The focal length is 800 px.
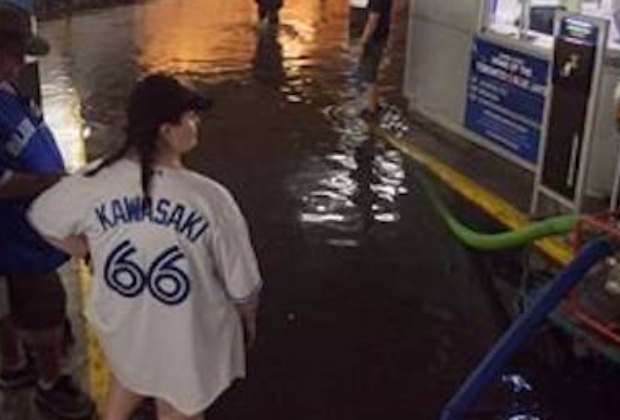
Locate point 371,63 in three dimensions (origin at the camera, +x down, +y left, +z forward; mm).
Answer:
(-1853, -777, 9997)

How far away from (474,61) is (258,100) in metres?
3.28

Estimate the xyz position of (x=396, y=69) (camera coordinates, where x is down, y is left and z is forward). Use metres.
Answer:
(-2.34, -1.44, 13.20)

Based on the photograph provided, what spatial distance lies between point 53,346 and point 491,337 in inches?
106

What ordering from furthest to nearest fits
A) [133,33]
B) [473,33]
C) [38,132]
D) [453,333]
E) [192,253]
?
[133,33] > [473,33] > [453,333] > [38,132] > [192,253]

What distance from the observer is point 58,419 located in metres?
3.92

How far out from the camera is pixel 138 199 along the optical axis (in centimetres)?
275

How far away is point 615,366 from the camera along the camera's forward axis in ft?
15.1

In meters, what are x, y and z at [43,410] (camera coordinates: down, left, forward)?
(0.98, 1.30, 3.97)

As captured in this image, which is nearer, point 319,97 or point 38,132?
point 38,132

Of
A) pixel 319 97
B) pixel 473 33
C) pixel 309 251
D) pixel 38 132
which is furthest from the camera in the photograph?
pixel 319 97

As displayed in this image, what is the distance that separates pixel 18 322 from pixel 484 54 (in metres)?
6.18

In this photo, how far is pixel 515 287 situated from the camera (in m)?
5.85

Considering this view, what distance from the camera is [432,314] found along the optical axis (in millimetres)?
5366

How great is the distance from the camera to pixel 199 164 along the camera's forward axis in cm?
817

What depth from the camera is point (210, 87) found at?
11.6 metres

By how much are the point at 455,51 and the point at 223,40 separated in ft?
24.5

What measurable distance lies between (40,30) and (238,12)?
16.8 feet

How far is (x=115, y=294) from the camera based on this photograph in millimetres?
2897

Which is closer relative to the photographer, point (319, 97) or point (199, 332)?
point (199, 332)

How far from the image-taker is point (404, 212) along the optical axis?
23.5 feet

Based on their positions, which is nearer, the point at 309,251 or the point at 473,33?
the point at 309,251

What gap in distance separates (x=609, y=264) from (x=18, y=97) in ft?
10.9
